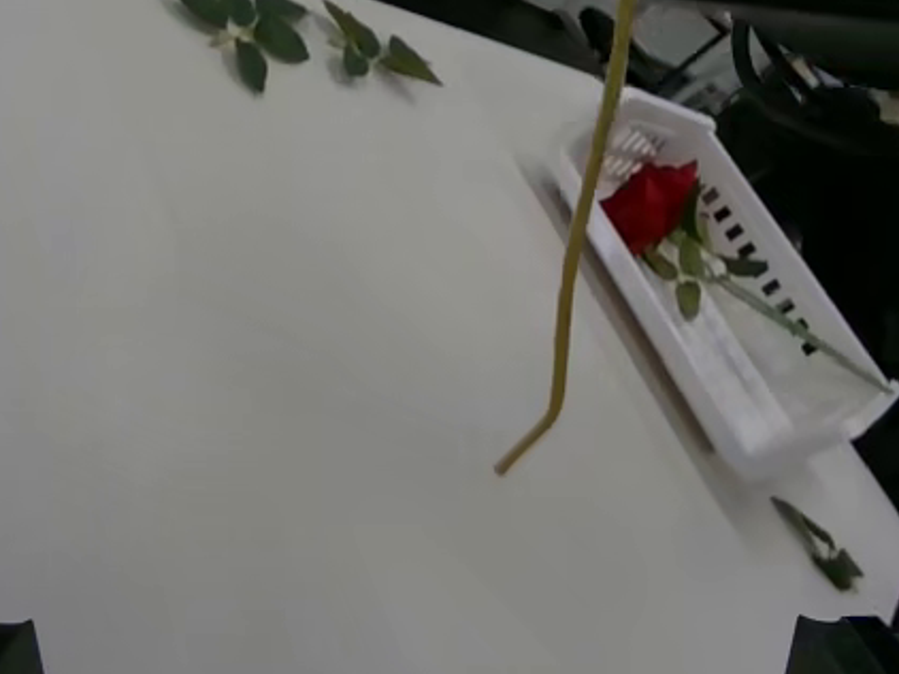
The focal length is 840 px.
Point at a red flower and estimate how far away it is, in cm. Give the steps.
Location: (648, 207)
Endpoints: (635, 176), (679, 225)
Span in pixels = √((679 − 635)² + (225 − 176)²) = 66 px
True span ≈ 6.6 cm
Distance from the camera = focal length × true span / span in pixels = 840 × 6.6 / 66 = 84.0 cm
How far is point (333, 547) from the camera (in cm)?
39.4
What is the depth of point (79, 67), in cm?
46.7
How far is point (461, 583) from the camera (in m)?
0.437
